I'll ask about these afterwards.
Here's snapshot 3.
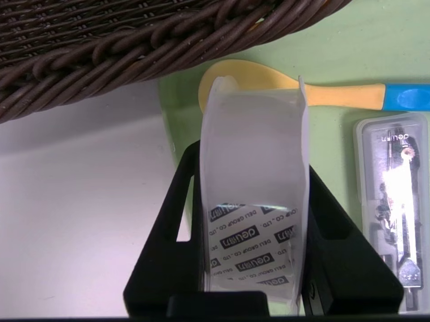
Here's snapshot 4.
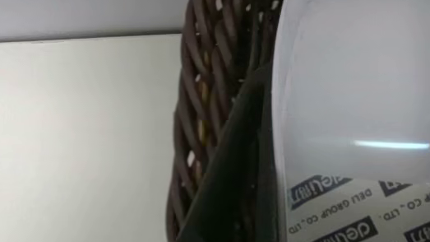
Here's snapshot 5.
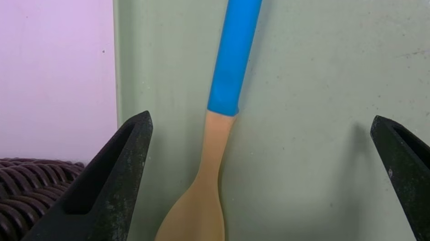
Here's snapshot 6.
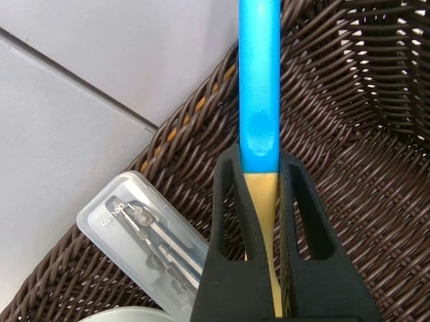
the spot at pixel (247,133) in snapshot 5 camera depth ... 6 inches.
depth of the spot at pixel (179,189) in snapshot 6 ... 7 inches.
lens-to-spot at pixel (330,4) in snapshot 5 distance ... 5 inches.
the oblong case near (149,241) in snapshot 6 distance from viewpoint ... 6 inches.
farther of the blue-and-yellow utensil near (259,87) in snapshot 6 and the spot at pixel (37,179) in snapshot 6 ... The spot at pixel (37,179) in snapshot 6.
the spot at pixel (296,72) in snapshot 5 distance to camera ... 6 inches.
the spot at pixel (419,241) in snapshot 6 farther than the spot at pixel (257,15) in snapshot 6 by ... 2 inches.
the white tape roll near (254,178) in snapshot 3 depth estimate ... 5 inches.
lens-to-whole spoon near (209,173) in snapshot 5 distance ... 6 inches.
